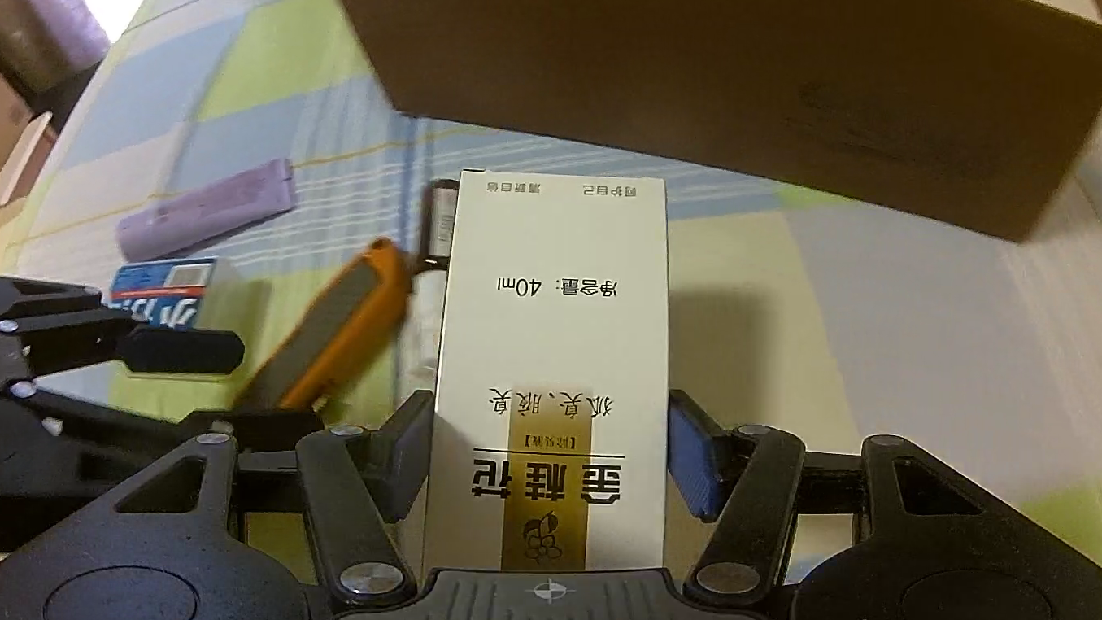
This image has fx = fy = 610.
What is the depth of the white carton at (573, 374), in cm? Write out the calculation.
Real size: about 5.0 cm
Opposite edges: (438, 370), (667, 377)
Size in the image = sqrt((667 - 438)^2 + (377 - 370)^2) = 229 px
Distance = focal length * real size / size in the image = 610 * 5.0 / 229 = 13.3 cm
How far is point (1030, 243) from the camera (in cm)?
21.2
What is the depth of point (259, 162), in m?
0.339
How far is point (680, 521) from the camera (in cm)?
16.9
